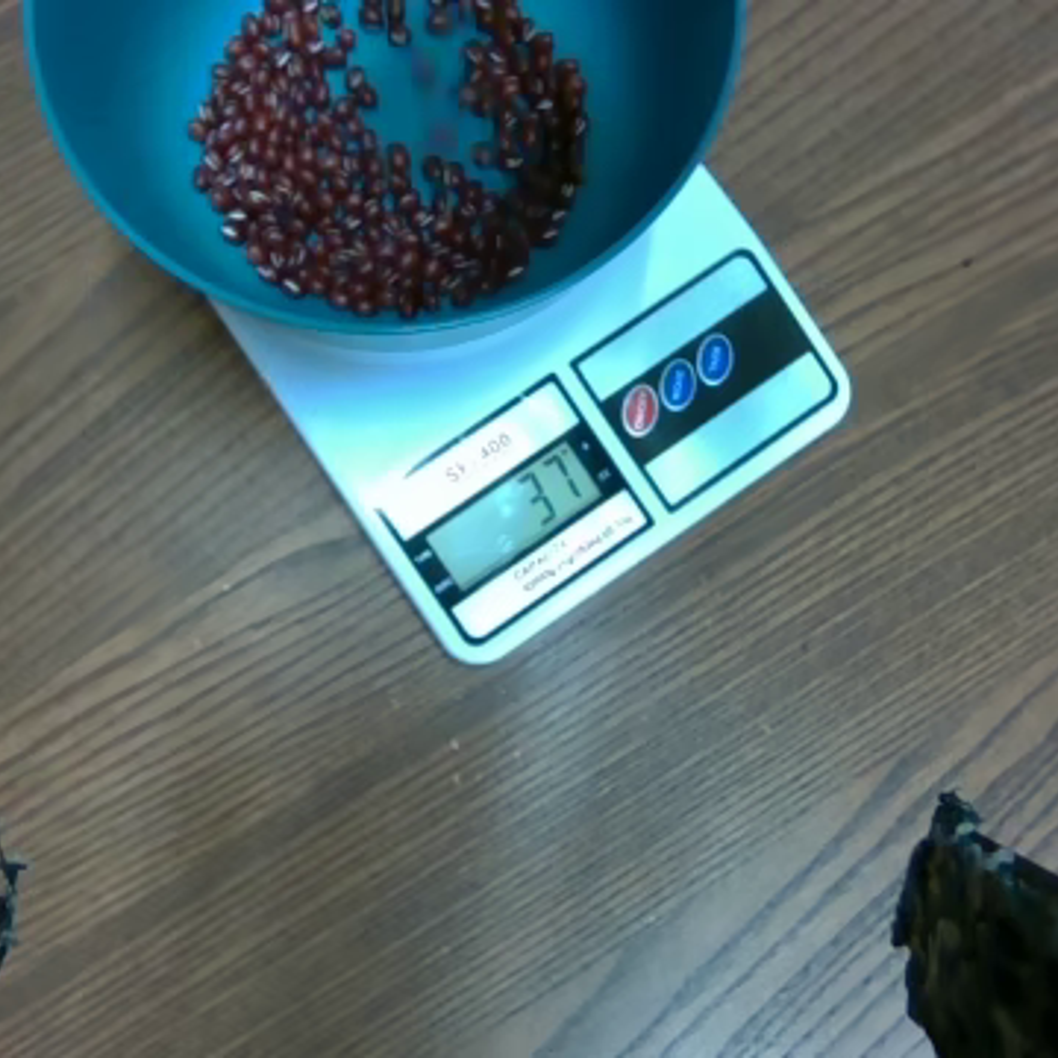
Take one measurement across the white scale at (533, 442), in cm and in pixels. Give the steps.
Physical size ≈ 15.1 cm
Edge pixels: (343, 493), (746, 224)
Size in the image = √((746 − 343)² + (493 − 224)²) = 485 px
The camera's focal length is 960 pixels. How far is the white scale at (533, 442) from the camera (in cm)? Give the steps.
Distance from the camera = focal length × physical size ÷ size in the image = 960 × 15.1 ÷ 485 = 29.9 cm
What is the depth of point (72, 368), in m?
0.31
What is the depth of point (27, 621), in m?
0.30
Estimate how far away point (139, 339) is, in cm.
31.3
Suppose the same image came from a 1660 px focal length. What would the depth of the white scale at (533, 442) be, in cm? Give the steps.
Distance from the camera = focal length × physical size ÷ size in the image = 1660 × 15.1 ÷ 485 = 51.7 cm
